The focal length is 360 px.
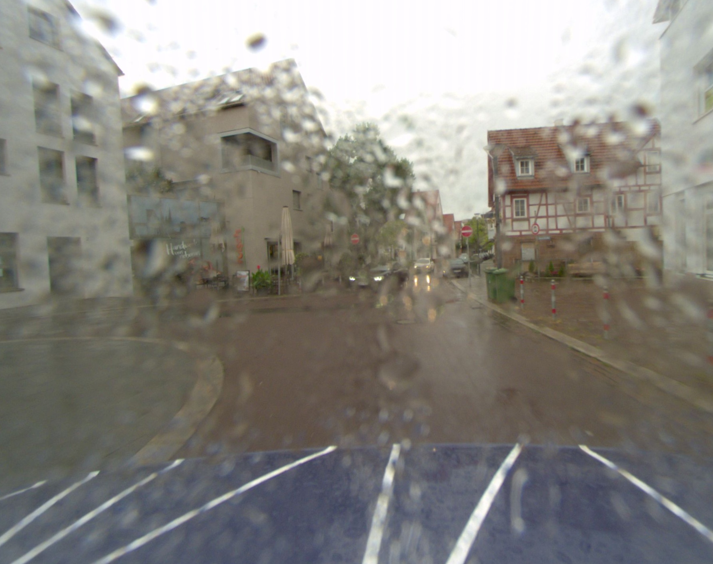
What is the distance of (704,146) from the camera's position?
8.82 meters

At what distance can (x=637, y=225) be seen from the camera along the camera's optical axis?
70.3 ft

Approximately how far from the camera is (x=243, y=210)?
23.0 metres

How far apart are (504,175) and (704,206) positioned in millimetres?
13903

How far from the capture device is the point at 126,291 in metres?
19.8

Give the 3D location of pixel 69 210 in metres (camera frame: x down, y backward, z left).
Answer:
(-3.22, -17.47, 12.53)

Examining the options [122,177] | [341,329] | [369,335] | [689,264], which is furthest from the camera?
[122,177]

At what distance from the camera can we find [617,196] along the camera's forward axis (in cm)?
2155

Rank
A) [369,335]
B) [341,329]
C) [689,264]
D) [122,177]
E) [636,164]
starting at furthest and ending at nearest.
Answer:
[636,164]
[122,177]
[689,264]
[341,329]
[369,335]

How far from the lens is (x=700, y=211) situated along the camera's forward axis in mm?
9454

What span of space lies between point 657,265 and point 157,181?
28.9 m

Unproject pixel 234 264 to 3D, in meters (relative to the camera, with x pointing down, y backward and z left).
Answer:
(-1.11, -23.78, 7.50)

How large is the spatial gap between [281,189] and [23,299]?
1388 cm

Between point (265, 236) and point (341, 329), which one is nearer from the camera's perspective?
point (341, 329)

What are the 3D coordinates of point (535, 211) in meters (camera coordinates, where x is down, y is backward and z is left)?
(-4.45, -21.78, -11.49)

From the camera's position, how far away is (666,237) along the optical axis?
1169 centimetres

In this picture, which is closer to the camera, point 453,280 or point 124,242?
point 124,242

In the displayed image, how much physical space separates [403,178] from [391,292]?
12.7m

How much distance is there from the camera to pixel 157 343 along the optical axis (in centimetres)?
821

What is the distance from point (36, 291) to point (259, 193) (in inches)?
443

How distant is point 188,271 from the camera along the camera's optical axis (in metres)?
21.2

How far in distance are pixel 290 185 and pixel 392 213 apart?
7432mm

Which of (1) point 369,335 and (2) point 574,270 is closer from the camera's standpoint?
(1) point 369,335
